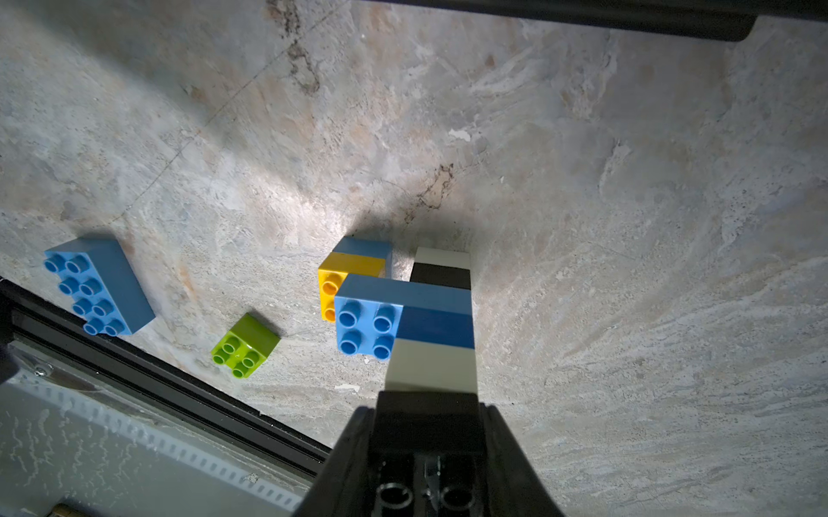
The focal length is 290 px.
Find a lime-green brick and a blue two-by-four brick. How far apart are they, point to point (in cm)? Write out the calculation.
Lime-green brick: at (248, 343), depth ≈ 21.0 cm
Blue two-by-four brick: at (427, 325), depth ≈ 11.0 cm
Difference in the image plane ≈ 13.2 cm
Depth difference = 21.0 - 11.0 = 10.0 cm
Total distance = √(difference in the image plane² + depth difference²) = √(13.2² + 10.0²) = 16.6 cm
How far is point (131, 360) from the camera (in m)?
0.258
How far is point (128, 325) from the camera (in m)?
0.211
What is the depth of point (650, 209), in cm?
16.7
